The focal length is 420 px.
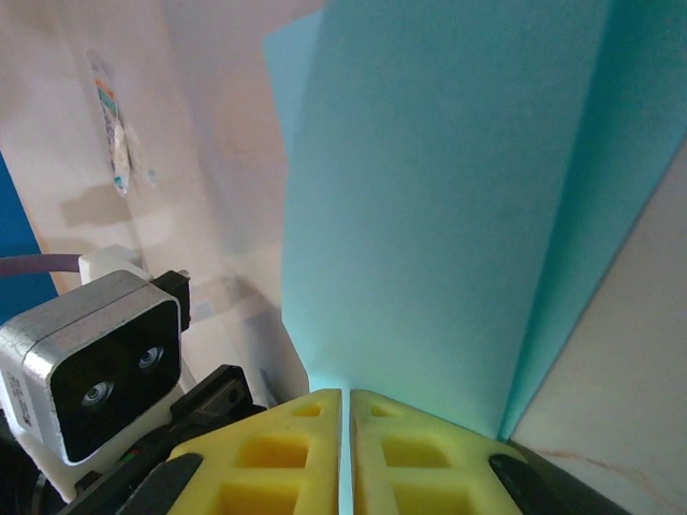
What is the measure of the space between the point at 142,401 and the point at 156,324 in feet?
0.10

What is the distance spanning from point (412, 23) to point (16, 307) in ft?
2.34

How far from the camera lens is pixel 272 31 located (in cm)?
9.7

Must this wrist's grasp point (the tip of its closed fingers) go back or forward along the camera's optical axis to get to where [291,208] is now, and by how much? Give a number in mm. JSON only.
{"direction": "forward", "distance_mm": 20}

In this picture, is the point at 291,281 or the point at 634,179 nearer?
the point at 634,179

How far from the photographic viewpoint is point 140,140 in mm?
326

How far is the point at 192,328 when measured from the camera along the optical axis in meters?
0.40

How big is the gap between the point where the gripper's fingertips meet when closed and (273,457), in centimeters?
2.4

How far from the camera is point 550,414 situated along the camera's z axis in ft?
0.20

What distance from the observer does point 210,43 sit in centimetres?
13.3

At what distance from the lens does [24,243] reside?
586 mm

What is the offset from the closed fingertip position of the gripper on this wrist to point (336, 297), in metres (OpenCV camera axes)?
(-0.003, -0.024, 0.011)

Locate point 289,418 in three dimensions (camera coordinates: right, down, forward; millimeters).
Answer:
(-9, 29, 75)

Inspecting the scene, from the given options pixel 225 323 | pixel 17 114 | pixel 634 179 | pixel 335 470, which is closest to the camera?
pixel 634 179

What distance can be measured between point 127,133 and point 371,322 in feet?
1.25

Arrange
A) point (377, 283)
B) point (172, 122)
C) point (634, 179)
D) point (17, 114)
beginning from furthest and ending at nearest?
point (17, 114) → point (172, 122) → point (377, 283) → point (634, 179)

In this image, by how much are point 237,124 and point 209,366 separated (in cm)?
29.2

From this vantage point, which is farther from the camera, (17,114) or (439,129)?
(17,114)

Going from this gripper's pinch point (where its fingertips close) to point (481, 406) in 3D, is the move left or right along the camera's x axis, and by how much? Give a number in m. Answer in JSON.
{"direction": "right", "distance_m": 0.023}

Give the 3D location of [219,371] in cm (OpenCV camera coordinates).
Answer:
(-5.6, 5.3, 19.4)

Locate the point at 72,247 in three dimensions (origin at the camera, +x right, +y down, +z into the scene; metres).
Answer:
(-0.397, -0.015, 0.617)

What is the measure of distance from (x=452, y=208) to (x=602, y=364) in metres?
0.03

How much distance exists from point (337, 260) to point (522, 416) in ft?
0.17

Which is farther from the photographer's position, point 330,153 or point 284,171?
point 284,171

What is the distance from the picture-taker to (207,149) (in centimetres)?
17.2

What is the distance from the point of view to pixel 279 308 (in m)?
0.15

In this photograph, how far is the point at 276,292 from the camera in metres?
0.15
